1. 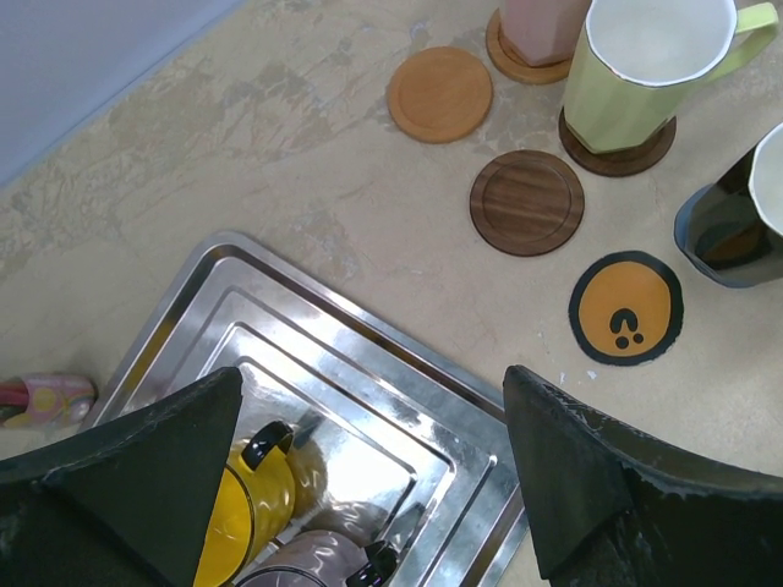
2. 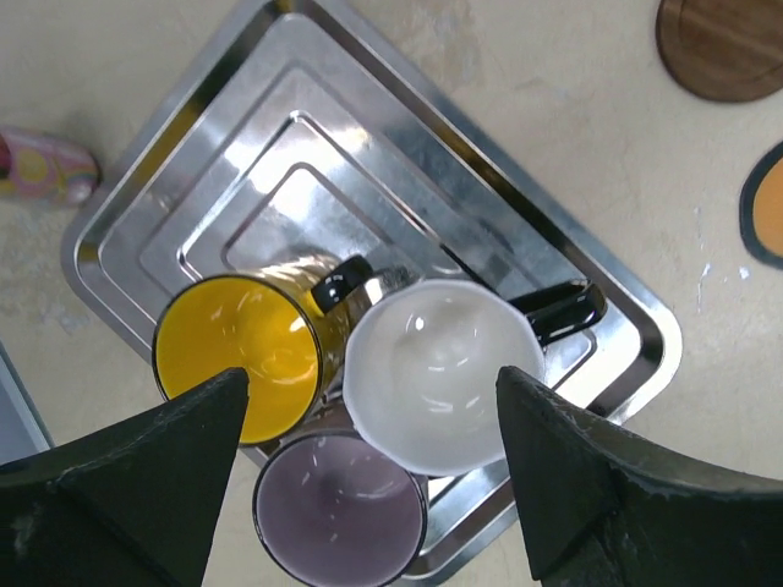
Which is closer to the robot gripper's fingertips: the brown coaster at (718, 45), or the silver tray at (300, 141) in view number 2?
The silver tray

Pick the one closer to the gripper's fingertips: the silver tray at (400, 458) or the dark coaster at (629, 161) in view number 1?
The silver tray

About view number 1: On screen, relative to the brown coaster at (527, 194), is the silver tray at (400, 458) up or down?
Down

